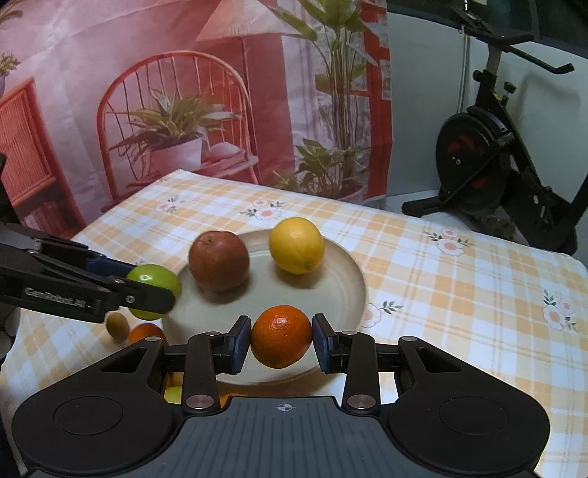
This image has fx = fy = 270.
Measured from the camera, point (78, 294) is 11.2 centimeters away.
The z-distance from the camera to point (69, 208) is 57.6 centimeters.
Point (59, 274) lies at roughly 11.1 centimeters from the camera.
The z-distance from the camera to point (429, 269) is 28.2 centimeters.
